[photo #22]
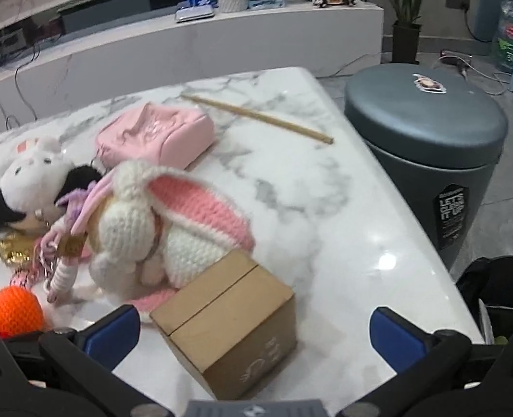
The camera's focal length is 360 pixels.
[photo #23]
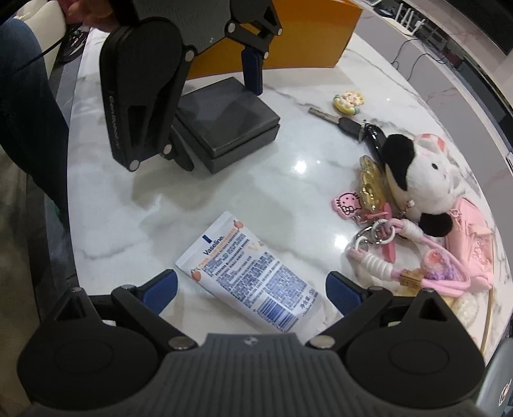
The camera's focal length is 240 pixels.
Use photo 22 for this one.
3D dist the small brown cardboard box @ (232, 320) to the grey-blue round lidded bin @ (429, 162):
33 cm
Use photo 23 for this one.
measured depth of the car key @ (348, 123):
25 cm
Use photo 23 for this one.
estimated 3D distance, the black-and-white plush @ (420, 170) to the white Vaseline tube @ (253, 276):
17 cm
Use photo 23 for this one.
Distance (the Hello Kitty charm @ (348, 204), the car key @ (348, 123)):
11 cm
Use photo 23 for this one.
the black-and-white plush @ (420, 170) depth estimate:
17 cm
